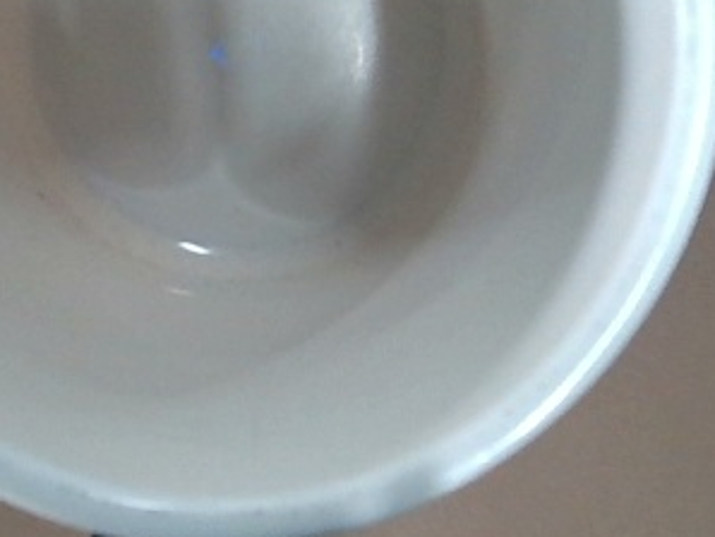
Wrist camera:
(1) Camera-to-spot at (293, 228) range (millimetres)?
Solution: 166
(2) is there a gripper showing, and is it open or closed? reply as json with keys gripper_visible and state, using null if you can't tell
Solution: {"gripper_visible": false, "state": null}
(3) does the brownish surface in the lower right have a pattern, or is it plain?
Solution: plain, no clear pattern
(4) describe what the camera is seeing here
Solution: it's a close-up looking down into a pale, round, cup-like container with a shiny rim, and part of it is cut off by the frame. the inside is smooth with soft reflections and a few bright highlights. around it there's a plain brownish surface.
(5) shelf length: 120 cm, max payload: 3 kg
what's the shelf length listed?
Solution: 120 cm
